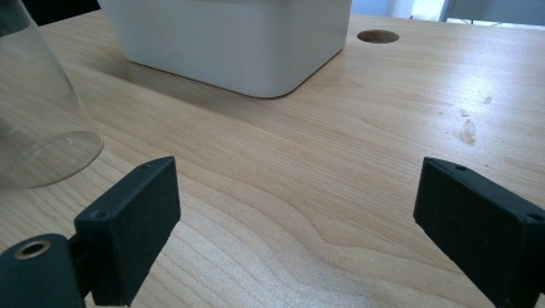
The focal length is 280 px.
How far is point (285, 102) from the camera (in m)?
0.24
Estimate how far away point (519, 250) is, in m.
0.06
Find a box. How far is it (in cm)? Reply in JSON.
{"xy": [248, 46], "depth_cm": 21.7}
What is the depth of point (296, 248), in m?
0.14
